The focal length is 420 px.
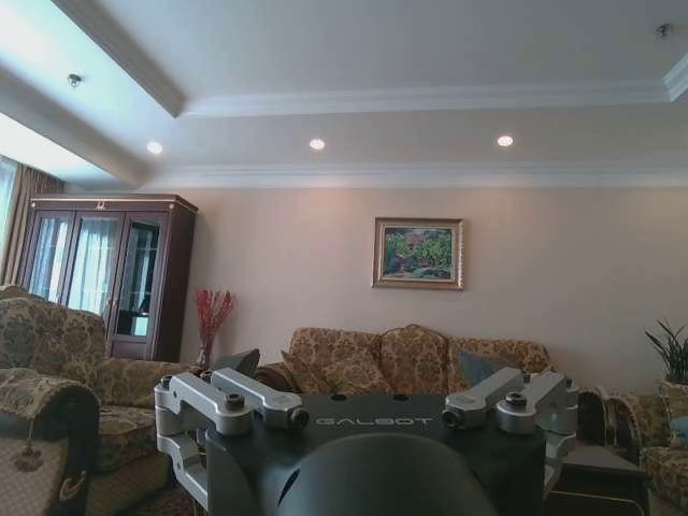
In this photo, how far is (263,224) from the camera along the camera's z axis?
4.055 meters

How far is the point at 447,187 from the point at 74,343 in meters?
3.104

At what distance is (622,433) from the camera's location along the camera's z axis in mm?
2301

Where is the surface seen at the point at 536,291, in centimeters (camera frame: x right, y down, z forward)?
(167.2, 26.4, 353.5)

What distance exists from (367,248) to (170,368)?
80.17 inches

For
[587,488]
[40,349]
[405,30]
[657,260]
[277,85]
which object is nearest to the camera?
[587,488]

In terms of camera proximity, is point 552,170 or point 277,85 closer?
point 277,85

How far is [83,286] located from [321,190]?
7.806 ft

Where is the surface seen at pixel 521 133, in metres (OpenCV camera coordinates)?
(1.417, -0.984, 3.237)

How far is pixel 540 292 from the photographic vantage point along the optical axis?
11.580 feet

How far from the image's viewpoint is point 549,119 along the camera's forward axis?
2999 mm

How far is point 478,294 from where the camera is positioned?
361.1cm

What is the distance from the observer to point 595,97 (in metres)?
2.748

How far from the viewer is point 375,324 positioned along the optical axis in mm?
3708

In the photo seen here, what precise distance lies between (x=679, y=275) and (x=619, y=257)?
459 millimetres

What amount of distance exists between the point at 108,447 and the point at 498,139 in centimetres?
325.9

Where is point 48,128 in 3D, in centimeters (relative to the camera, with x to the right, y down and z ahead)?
(-227.1, -103.7, 325.9)

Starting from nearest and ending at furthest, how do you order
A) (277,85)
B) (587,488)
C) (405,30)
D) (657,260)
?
(587,488)
(405,30)
(277,85)
(657,260)

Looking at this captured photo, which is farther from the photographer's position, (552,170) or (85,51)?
(552,170)

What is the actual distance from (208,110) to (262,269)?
1.480 metres

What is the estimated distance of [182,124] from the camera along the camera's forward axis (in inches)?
133.95

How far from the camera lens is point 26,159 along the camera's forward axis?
3799 mm

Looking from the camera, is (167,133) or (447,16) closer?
(447,16)
